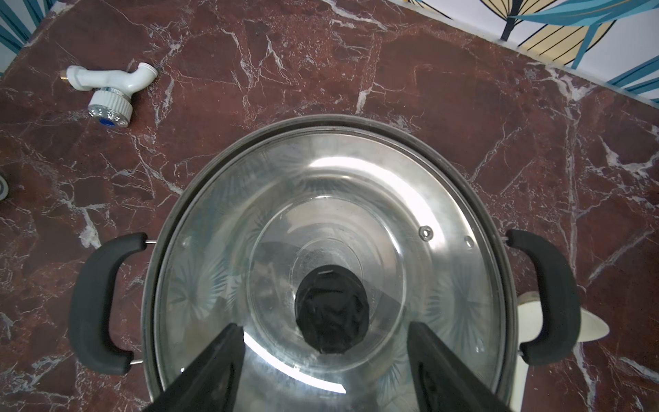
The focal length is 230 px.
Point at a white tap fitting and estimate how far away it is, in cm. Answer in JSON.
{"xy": [111, 107], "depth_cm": 27.2}
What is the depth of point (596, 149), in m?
0.311
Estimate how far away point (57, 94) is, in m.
0.311
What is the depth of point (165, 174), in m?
0.295
